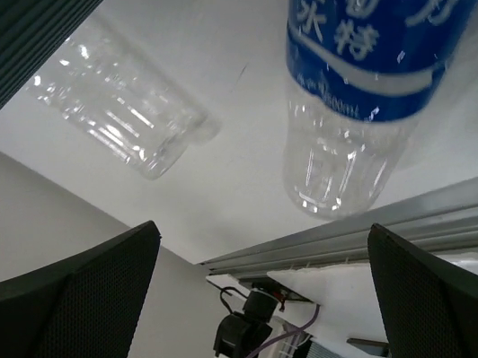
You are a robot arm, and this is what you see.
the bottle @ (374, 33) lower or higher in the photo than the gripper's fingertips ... higher
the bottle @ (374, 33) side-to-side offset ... right 35 mm
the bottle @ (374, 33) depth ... 104 mm
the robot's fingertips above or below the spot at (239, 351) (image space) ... above
